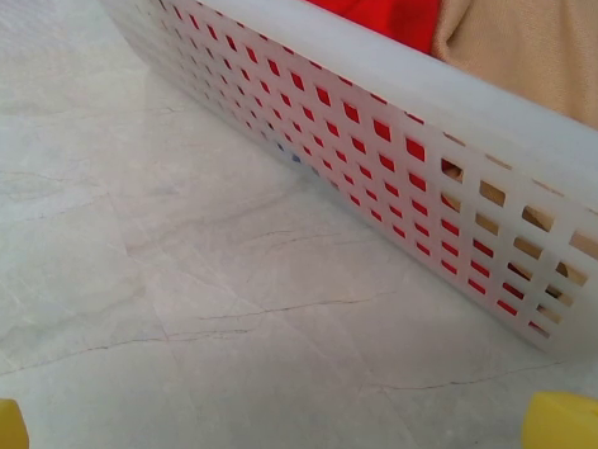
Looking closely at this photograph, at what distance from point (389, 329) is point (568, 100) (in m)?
0.090

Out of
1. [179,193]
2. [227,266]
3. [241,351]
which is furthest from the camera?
[179,193]

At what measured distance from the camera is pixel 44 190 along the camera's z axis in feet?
0.749

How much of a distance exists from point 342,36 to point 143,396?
128 mm

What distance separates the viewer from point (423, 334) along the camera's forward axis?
0.173 m

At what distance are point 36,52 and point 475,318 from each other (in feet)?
0.996

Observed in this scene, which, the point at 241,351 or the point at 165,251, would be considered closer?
the point at 241,351

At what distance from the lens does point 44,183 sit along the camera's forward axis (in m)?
0.231

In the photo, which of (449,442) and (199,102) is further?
(199,102)

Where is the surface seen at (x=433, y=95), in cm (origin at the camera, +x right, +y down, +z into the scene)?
(2.6, -2.5, 9.9)

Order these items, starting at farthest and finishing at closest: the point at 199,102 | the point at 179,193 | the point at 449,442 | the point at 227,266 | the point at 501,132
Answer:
the point at 199,102, the point at 179,193, the point at 227,266, the point at 449,442, the point at 501,132

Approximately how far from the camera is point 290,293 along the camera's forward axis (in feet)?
0.609

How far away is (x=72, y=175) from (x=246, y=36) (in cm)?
13.3

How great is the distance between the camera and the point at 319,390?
16.2 centimetres

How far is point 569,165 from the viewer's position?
0.286 ft

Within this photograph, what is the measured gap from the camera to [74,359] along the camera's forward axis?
17.2cm

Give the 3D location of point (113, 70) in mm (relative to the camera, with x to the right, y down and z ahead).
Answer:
(-111, -92, 291)

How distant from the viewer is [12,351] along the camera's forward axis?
0.572 feet

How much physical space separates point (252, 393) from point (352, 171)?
0.080m

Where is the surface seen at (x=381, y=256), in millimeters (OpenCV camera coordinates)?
(32, 13, 195)

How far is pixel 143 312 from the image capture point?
18.3 cm

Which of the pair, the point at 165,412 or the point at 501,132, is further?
the point at 165,412
